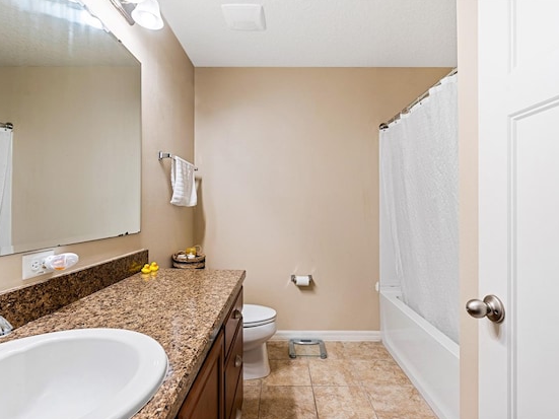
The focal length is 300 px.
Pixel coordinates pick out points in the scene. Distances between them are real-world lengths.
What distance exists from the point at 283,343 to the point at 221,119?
78.9 inches

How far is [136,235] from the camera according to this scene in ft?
5.16

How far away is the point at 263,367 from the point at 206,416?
4.29 ft

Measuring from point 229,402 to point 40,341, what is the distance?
2.50ft

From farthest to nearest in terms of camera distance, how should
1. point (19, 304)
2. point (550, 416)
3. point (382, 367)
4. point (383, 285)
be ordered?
point (383, 285) → point (382, 367) → point (19, 304) → point (550, 416)

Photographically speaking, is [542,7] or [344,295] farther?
[344,295]

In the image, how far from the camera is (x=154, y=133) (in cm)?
179

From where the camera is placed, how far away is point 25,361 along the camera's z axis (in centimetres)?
65

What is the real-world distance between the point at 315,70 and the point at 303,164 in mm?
835

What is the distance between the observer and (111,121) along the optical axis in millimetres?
1362

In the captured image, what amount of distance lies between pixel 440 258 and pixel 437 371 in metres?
0.62

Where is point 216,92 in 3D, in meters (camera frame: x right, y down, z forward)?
(-0.55, -1.03, 2.62)

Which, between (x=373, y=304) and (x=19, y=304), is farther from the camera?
(x=373, y=304)

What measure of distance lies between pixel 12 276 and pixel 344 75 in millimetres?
2598

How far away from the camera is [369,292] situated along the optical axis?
2606 millimetres

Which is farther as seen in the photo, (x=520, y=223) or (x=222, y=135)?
(x=222, y=135)

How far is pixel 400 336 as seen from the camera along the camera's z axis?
85.1 inches

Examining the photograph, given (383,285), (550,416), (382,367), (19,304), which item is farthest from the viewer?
(383,285)

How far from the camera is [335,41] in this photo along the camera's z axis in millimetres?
2208

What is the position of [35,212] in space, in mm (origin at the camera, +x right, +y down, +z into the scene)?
(-778, 10, 944)

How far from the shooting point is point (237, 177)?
2613 millimetres

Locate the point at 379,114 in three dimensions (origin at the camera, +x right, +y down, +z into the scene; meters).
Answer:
(0.88, -0.84, 2.61)

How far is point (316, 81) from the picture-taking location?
8.58 feet
